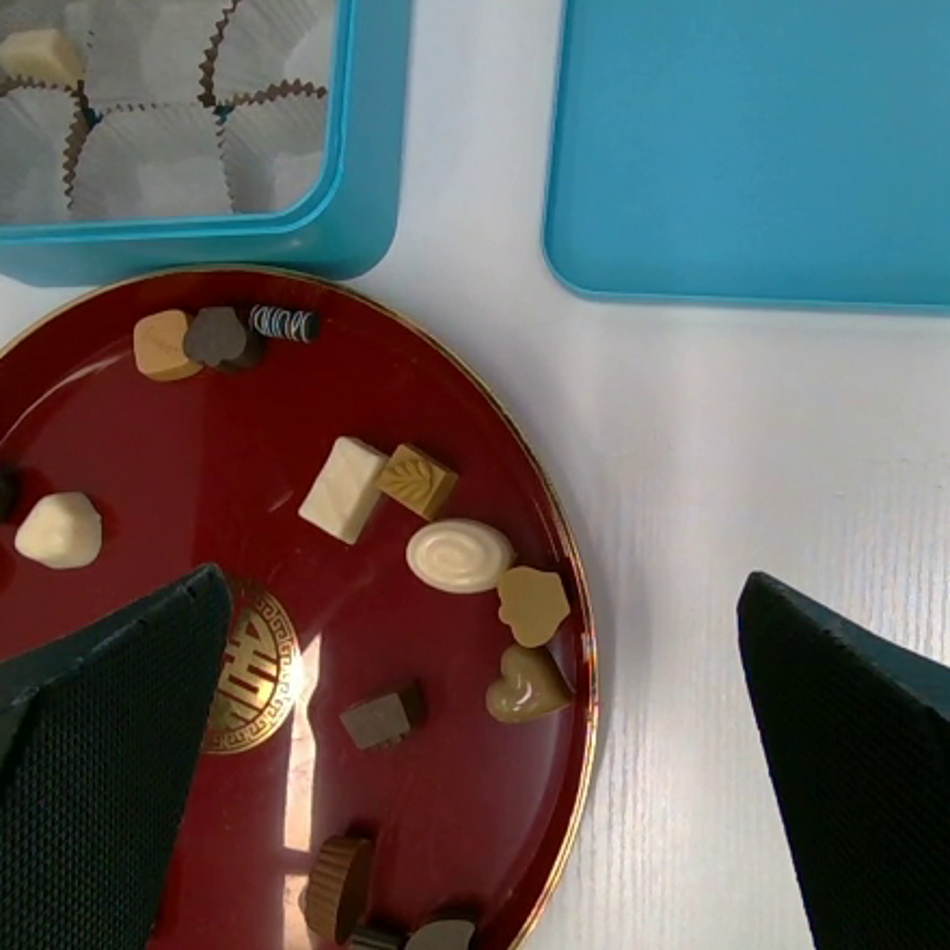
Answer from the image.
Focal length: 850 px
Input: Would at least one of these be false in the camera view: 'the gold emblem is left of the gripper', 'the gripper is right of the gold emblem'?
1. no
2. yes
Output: 1
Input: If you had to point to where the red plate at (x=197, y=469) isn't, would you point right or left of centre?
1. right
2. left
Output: 1
